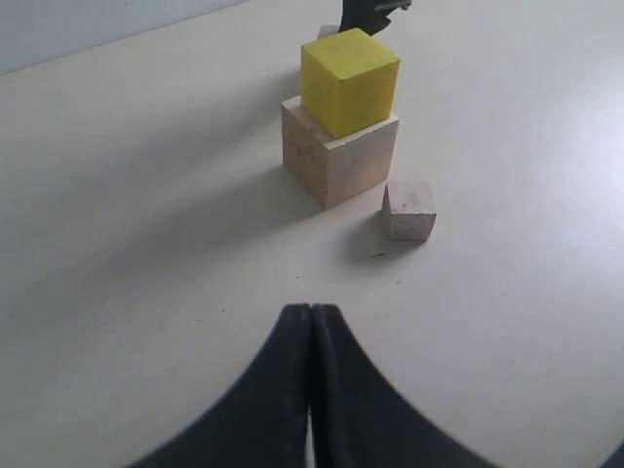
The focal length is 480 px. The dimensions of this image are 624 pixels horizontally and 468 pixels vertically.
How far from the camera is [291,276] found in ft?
1.377

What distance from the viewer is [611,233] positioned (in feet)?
1.501

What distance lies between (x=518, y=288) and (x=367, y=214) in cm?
14.8

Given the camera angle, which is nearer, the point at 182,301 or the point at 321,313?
the point at 321,313

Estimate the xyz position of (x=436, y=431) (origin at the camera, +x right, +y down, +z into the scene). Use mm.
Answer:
(18, 31, 68)

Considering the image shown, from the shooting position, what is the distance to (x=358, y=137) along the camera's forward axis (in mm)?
422

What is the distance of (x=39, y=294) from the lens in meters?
0.404

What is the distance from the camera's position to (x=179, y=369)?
365 mm

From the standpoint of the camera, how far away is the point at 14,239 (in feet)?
1.447

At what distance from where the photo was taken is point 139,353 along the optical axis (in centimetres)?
37.2

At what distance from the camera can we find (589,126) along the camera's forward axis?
561mm

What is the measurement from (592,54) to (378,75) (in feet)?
1.445

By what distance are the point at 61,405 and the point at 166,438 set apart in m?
0.081

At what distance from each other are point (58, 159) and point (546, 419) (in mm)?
507

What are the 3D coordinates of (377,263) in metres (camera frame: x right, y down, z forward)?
(0.061, 0.046, 0.431)

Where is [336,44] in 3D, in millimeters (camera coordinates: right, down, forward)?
(23, -141, 405)

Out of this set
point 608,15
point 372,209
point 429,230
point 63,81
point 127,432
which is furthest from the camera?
point 608,15

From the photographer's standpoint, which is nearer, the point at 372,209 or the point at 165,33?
the point at 372,209

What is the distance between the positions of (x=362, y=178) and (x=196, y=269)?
179 mm

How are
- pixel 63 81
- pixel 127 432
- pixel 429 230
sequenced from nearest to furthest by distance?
pixel 127 432
pixel 429 230
pixel 63 81

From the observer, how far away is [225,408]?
0.073 m

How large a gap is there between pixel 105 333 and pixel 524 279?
0.352 m

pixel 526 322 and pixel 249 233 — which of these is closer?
pixel 526 322
